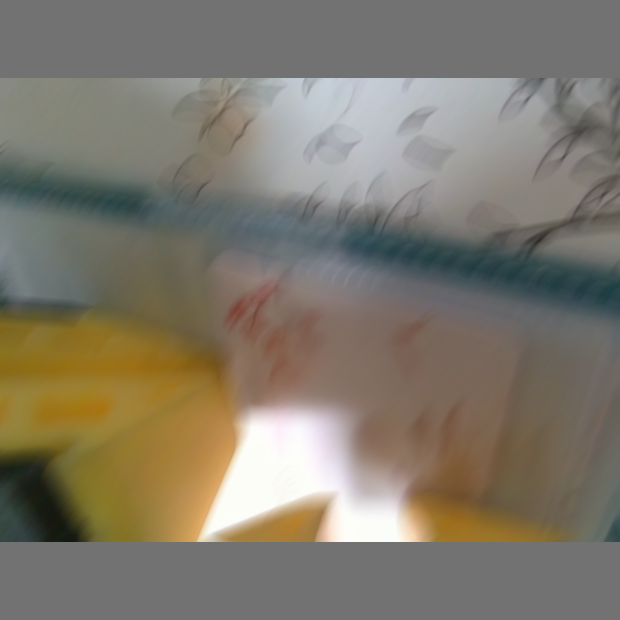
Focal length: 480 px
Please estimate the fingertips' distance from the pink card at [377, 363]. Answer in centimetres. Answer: 3.4 cm
